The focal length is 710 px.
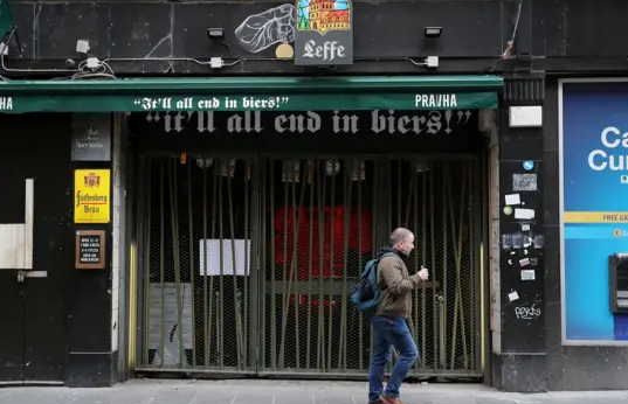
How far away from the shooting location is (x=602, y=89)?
314 inches

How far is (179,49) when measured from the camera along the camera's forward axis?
7901 millimetres

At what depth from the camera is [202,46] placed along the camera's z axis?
7.90 m

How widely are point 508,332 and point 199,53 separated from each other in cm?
456

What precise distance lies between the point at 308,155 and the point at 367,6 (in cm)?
184

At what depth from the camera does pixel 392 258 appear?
21.8ft

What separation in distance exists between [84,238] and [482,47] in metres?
4.86

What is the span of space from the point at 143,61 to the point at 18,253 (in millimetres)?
2563

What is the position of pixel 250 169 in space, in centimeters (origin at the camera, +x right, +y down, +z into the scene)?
(-75, -38, 846)

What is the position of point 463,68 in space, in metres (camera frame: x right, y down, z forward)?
(1.65, -1.47, 7.83)

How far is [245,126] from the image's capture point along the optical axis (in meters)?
8.37

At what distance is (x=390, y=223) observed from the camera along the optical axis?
838 cm

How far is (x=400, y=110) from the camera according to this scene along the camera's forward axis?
322 inches

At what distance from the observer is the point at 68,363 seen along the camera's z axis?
7834 millimetres

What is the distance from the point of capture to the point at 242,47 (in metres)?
7.89

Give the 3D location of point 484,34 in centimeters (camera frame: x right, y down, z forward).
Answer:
(188, -185, 784)

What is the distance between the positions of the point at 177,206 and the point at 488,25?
13.6ft

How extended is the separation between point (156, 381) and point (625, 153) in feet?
19.6
